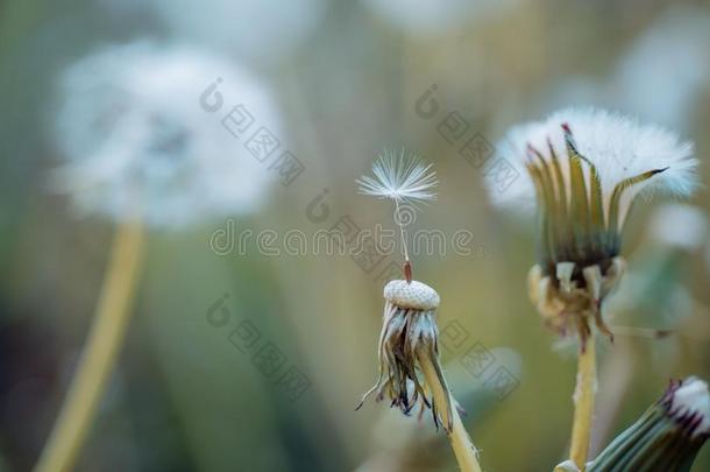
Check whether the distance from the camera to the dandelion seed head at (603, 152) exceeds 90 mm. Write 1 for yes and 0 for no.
1
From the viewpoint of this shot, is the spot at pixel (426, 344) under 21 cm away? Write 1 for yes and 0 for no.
1
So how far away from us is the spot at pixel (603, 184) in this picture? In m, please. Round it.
approximately 0.17 m
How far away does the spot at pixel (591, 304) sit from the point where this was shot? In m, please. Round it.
approximately 0.17 m
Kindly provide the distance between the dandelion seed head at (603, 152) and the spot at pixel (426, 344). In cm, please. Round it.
approximately 3 cm
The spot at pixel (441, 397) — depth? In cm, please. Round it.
approximately 15 cm
